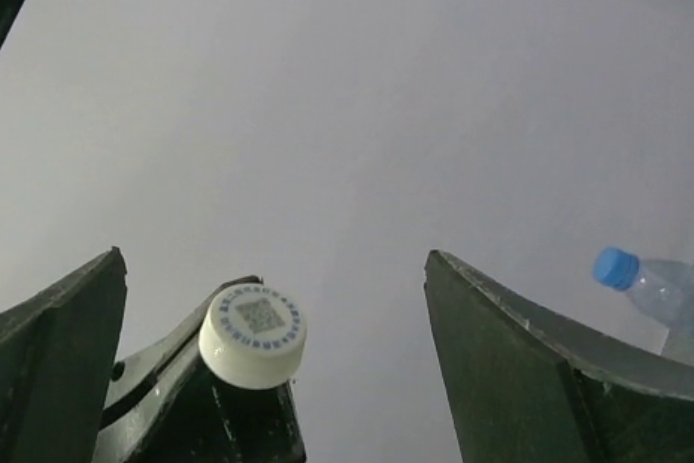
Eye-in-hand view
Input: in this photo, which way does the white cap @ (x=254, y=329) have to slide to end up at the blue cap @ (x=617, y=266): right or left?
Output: right
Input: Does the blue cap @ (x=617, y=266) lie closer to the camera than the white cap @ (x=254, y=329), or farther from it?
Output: farther
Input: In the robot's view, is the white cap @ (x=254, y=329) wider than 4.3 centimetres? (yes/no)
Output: no
